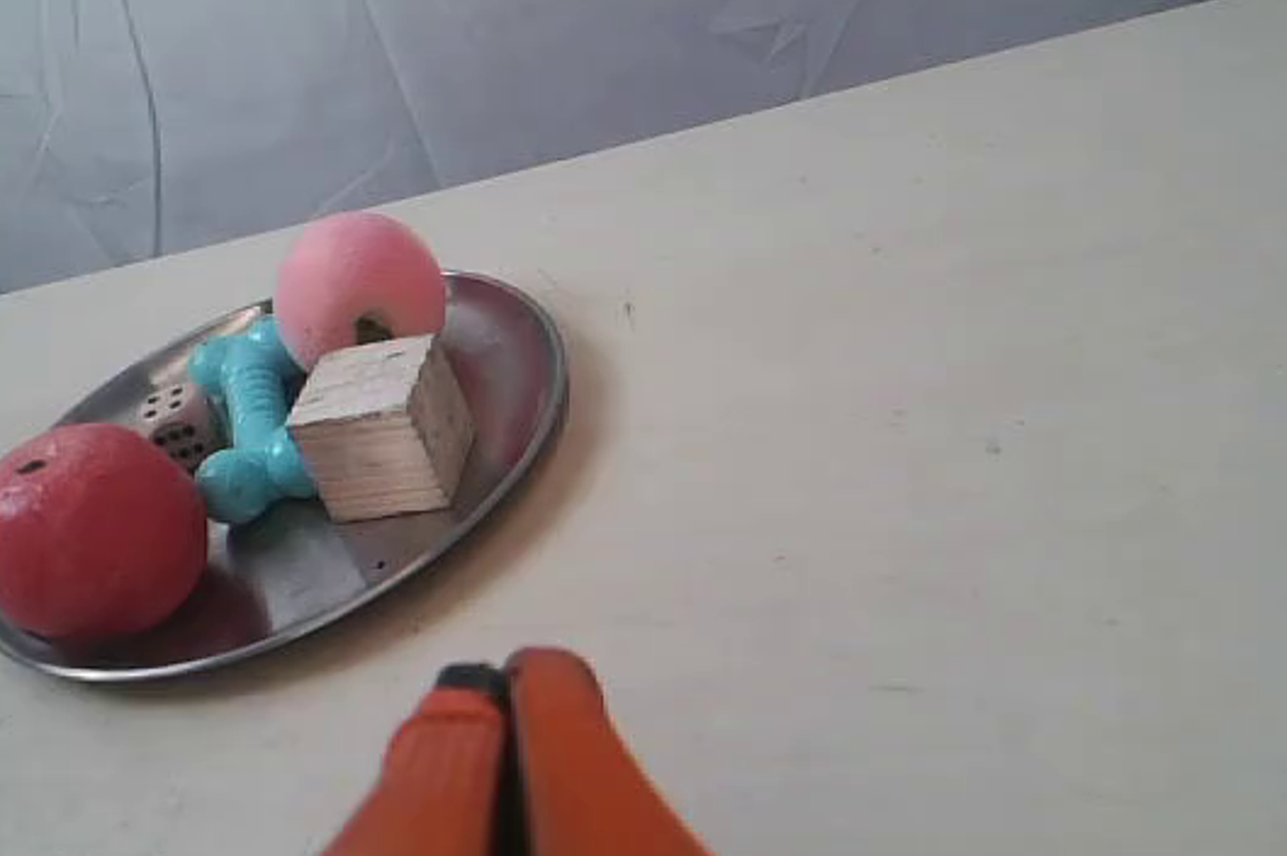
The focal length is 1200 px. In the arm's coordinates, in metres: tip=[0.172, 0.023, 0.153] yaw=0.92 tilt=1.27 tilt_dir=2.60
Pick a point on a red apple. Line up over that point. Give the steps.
Red apple: at (91, 528)
Going straight down, the gripper lands: below the image
Offset right in the image ≈ -0.198 m
Offset up in the image ≈ 0.233 m
Image right, in the arm's axes = (cos(yaw), sin(yaw)) = (cos(0.92), sin(0.92)) = (0.606, 0.796)
Image up, in the arm's axes = (-sin(yaw), cos(yaw)) = (-0.796, 0.606)
Move = offset right × image right + offset up × image up = -0.198 × (0.606, 0.796) + 0.233 × (-0.796, 0.606) = (-0.305, -0.016) m
Target = tip + move = (0.172, 0.023) + (-0.305, -0.016) = (-0.133, 0.007) m
Distance to move = √((-0.305)² + (-0.016)²) = 0.305 m
Lined up before moving (within 0.02 m)? 0.305 ≥ 0.02, so no
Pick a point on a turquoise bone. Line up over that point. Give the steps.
Turquoise bone: at (246, 397)
Going straight down, the gripper lands: below the image
Offset right in the image ≈ -0.175 m
Offset up in the image ≈ 0.342 m
Image right, in the arm's axes = (cos(yaw), sin(yaw)) = (cos(0.92), sin(0.92)) = (0.606, 0.796)
Image up, in the arm's axes = (-sin(yaw), cos(yaw)) = (-0.796, 0.606)
Move = offset right × image right + offset up × image up = -0.175 × (0.606, 0.796) + 0.342 × (-0.796, 0.606) = (-0.378, 0.068) m
Target = tip + move = (0.172, 0.023) + (-0.378, 0.068) = (-0.206, 0.091) m
Distance to move = √((-0.378)² + 0.068²) = 0.384 m
Lined up before moving (within 0.02 m)? 0.384 ≥ 0.02, so no
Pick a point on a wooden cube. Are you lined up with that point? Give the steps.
Wooden cube: at (383, 429)
Going straight down, the gripper lands: below the image
Offset right in the image ≈ -0.096 m
Offset up in the image ≈ 0.265 m
Image right, in the arm's axes = (cos(yaw), sin(yaw)) = (cos(0.92), sin(0.92)) = (0.606, 0.796)
Image up, in the arm's axes = (-sin(yaw), cos(yaw)) = (-0.796, 0.606)
Move = offset right × image right + offset up × image up = -0.096 × (0.606, 0.796) + 0.265 × (-0.796, 0.606) = (-0.269, 0.084) m
Target = tip + move = (0.172, 0.023) + (-0.269, 0.084) = (-0.097, 0.107) m
Distance to move = √((-0.269)² + 0.084²) = 0.282 m
Lined up (within 0.02 m)? 0.282 ≥ 0.02, so no
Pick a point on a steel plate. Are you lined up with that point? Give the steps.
Steel plate: at (512, 383)
Going straight down, the gripper lands: below the image
Offset right in the image ≈ -0.061 m
Offset up in the image ≈ 0.337 m
Image right, in the arm's axes = (cos(yaw), sin(yaw)) = (cos(0.92), sin(0.92)) = (0.606, 0.796)
Image up, in the arm's axes = (-sin(yaw), cos(yaw)) = (-0.796, 0.606)
Move = offset right × image right + offset up × image up = -0.061 × (0.606, 0.796) + 0.337 × (-0.796, 0.606) = (-0.305, 0.156) m
Target = tip + move = (0.172, 0.023) + (-0.305, 0.156) = (-0.133, 0.179) m
Distance to move = √((-0.305)² + 0.156²) = 0.343 m
Lined up (within 0.02 m)? 0.343 ≥ 0.02, so no
